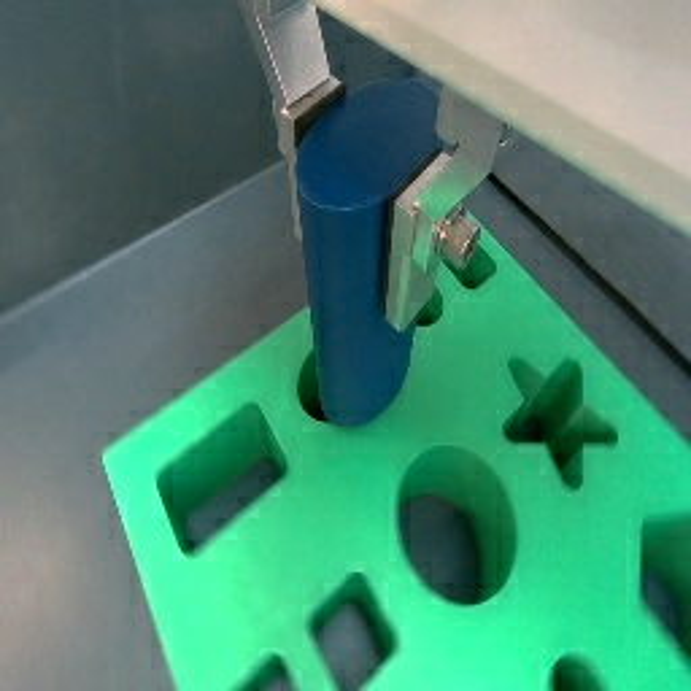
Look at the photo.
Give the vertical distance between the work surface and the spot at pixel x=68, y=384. approx. 0.0 in
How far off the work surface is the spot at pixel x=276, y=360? approx. 1.9 in
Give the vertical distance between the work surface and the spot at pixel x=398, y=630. approx. 1.9 in
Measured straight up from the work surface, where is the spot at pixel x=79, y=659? approx. 0.0 in
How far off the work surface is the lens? approx. 9.1 in
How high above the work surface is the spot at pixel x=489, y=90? approx. 7.4 in
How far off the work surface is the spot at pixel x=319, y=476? approx. 1.9 in
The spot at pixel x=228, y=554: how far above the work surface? approx. 1.9 in
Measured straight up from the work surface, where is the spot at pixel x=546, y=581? approx. 1.9 in
